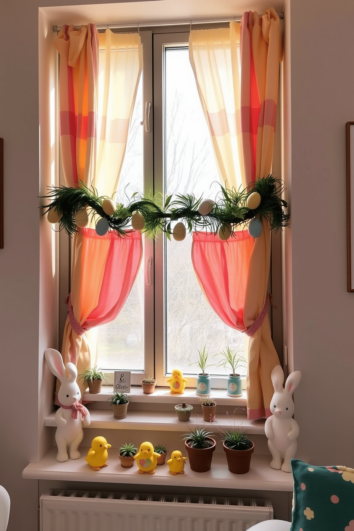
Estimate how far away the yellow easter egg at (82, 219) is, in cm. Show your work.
Endpoints: (82, 209), (81, 227)
Actual size: about 8.6 cm
Size in pixels = sqrt((82 - 81)^2 + (227 - 209)^2) = 18 px
Focal length: about 430 px
Distance = focal length * actual size / size in pixels = 430 * 8.6 / 18 = 205.4 cm
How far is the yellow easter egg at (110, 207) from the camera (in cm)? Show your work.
Endpoints: (109, 198), (109, 215)
Actual size: about 7.8 cm
Size in pixels = 215 - 198 = 17 px
Distance = focal length * actual size / size in pixels = 430 * 7.8 / 17 = 197.3 cm
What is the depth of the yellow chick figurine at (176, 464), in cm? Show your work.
Endpoints: (175, 450), (175, 474)
Actual size: about 10.5 cm
Size in pixels = 474 - 450 = 24 px
Distance = focal length * actual size / size in pixels = 430 * 10.5 / 24 = 188.1 cm
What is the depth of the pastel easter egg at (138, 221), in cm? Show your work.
Endpoints: (137, 211), (137, 230)
Actual size: about 8.9 cm
Size in pixels = 230 - 211 = 19 px
Distance = focal length * actual size / size in pixels = 430 * 8.9 / 19 = 201.4 cm
